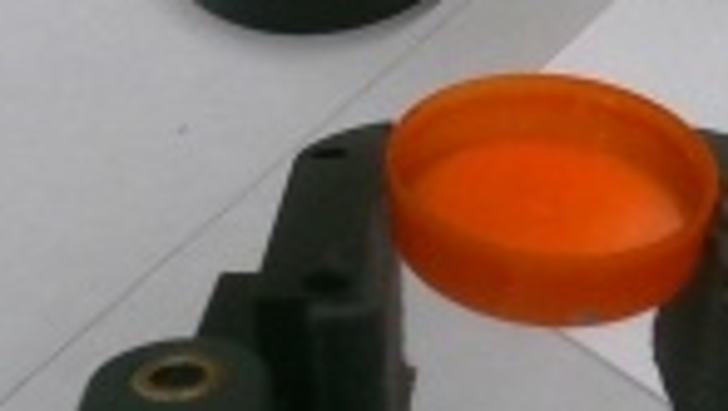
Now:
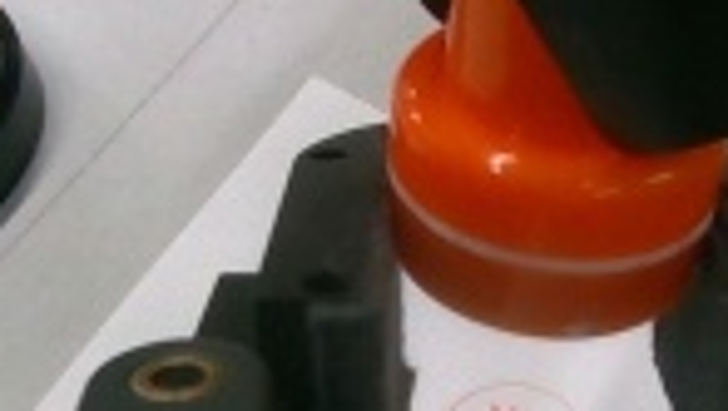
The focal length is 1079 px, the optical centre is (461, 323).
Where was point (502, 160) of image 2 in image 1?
moved
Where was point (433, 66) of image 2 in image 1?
moved
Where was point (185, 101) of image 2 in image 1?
out of view
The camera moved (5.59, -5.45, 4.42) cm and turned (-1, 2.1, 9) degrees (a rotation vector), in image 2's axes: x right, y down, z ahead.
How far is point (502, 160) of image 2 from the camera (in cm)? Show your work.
In image 1: it moved, so can't triangulate
Depth by eye: about 7.8 cm
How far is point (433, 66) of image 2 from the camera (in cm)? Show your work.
In image 1: it moved, so can't triangulate
Depth by eye: about 8.3 cm
